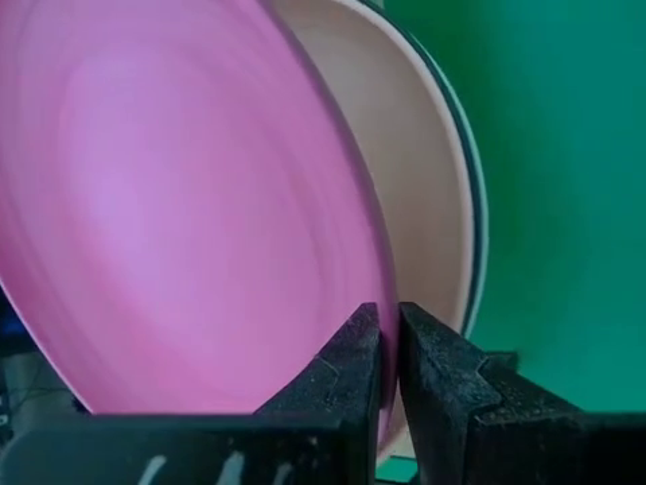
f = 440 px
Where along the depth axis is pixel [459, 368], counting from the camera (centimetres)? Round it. 7 centimetres
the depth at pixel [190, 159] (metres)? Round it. 0.16 metres
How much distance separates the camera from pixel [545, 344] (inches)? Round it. 11 inches
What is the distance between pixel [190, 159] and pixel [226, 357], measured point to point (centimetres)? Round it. 8 centimetres
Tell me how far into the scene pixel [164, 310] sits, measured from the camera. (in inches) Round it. 7 inches
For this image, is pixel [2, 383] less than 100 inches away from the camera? Yes
